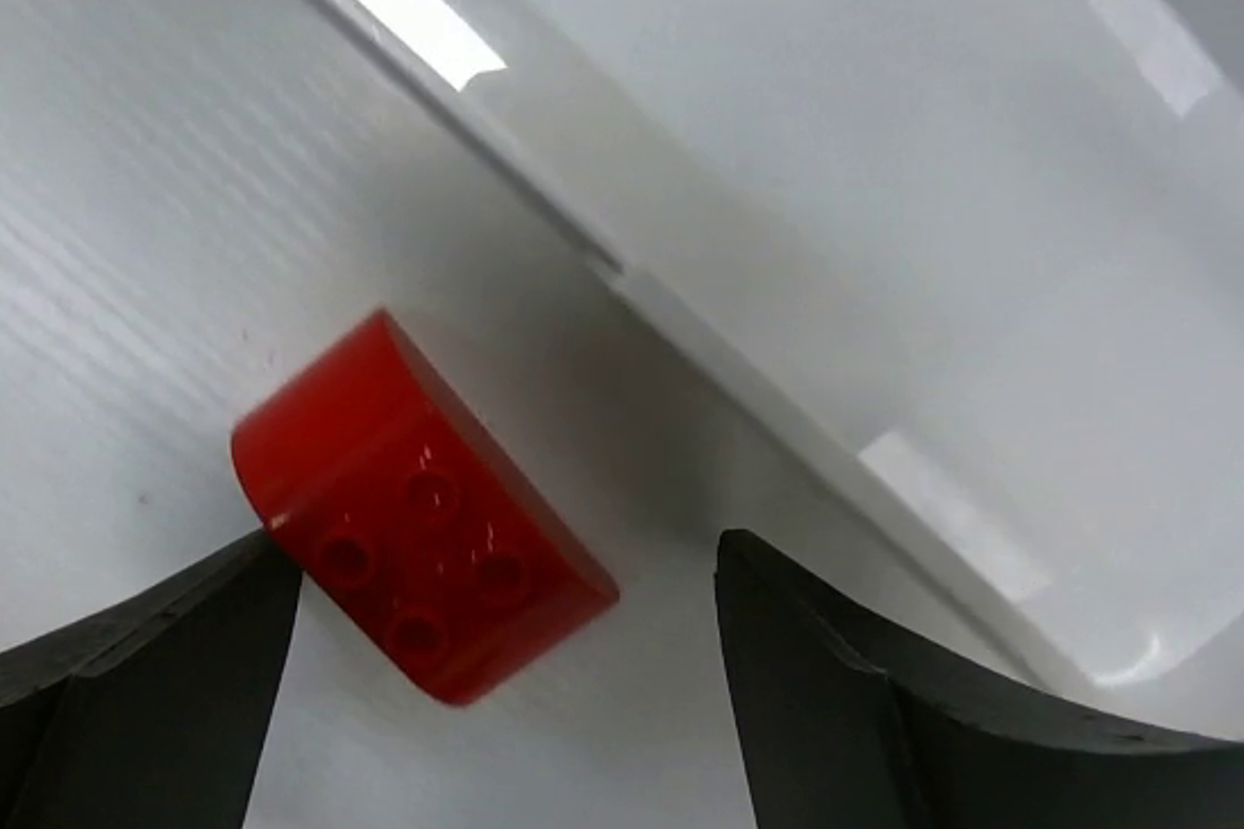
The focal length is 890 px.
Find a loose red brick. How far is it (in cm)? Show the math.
Location: (416, 512)
Opposite edges: (293, 380), (529, 661)
Size in pixels = sqrt((529 - 293)**2 + (661 - 380)**2) = 367 px
True size ~ 5.6 cm
Depth = focal length * true size / size in pixels = 890 * 5.6 / 367 = 13.6 cm
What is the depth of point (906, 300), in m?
0.14
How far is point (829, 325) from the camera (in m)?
0.14
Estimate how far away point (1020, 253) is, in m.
0.14
